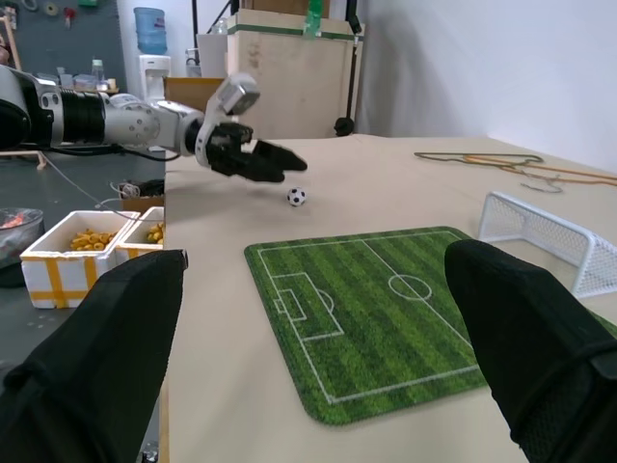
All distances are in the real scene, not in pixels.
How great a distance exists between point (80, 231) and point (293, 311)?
174.3 cm

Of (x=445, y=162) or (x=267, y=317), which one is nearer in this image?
(x=267, y=317)

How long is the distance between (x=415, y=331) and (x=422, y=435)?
79 mm

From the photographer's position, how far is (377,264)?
0.334m

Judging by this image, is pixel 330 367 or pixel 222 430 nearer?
pixel 222 430

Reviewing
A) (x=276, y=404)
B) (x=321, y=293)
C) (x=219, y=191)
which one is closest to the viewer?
(x=276, y=404)

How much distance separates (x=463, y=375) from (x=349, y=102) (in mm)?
1209

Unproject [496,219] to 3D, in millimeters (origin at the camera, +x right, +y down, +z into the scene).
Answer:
(203, -13, 396)

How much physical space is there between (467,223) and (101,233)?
65.33 inches

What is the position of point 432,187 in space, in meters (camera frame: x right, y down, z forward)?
(0.192, -0.065, 0.563)

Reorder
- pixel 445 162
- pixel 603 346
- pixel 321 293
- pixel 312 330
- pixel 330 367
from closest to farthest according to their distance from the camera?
1. pixel 603 346
2. pixel 330 367
3. pixel 312 330
4. pixel 321 293
5. pixel 445 162

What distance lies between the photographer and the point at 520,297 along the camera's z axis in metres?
0.071

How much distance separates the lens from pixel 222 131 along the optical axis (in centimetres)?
43.7

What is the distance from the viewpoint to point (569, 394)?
2.38 inches

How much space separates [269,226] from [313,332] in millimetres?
176

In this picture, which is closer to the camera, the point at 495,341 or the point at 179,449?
the point at 495,341

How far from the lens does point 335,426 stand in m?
0.185

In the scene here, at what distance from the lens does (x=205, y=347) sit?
0.232m

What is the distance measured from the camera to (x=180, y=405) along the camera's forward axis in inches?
7.57

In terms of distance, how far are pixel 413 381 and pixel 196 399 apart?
119 millimetres

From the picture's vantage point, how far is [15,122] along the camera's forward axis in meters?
0.352

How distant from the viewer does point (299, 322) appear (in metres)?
0.255

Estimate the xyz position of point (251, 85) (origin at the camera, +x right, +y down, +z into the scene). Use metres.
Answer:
(-0.059, -0.166, 0.427)
